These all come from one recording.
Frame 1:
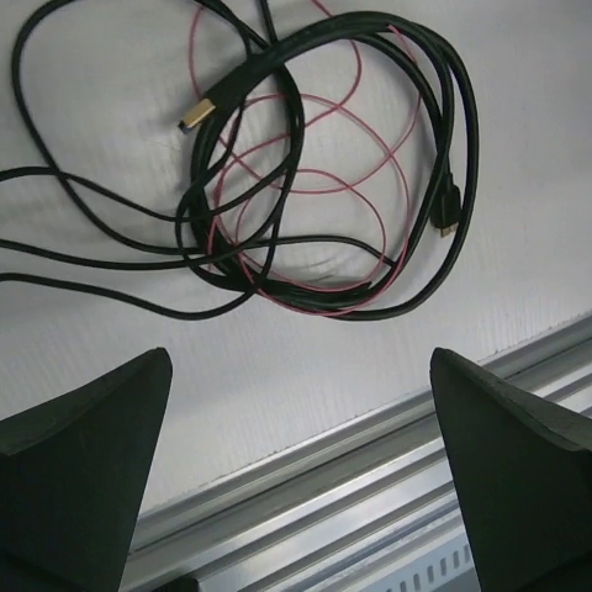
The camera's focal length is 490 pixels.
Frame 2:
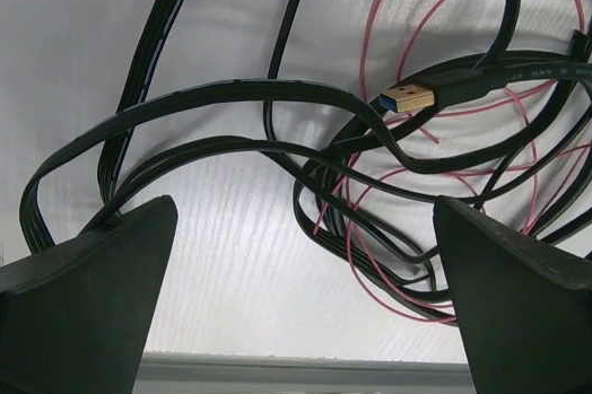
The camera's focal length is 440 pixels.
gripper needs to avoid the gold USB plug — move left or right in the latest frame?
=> left
